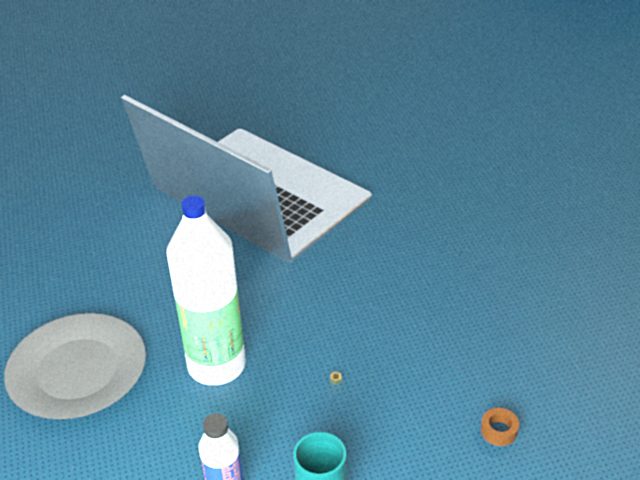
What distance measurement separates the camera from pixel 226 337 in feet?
4.35

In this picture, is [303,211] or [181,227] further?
[303,211]

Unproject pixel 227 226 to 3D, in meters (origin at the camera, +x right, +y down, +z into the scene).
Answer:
(-0.163, -0.024, 1.639)

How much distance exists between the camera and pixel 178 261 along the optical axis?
1.23 metres

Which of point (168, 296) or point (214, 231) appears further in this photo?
point (168, 296)

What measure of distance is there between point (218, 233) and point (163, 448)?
0.32 m

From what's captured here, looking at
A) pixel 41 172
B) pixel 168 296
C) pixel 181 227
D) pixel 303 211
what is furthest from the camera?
pixel 41 172

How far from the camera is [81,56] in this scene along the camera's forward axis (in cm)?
211.7

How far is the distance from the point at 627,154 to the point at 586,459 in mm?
731

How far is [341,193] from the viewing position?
169.6 cm

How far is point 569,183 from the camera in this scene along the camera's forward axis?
172.1cm

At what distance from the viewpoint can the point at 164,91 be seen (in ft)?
6.55

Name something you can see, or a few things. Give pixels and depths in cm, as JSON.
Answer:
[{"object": "bottle", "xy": [206, 296], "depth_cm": 126.0}]

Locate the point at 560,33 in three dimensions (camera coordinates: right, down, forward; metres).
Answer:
(0.553, -0.475, 2.140)

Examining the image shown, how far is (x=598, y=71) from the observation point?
201.2 centimetres

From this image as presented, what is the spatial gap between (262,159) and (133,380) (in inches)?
22.48

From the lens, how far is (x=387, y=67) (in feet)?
6.71

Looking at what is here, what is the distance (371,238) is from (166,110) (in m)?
0.58
